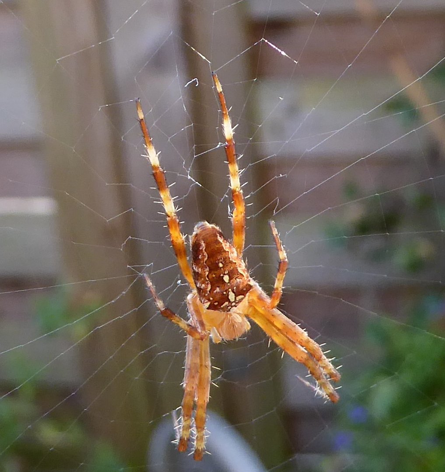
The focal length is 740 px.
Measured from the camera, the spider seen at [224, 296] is 2.6 in away.
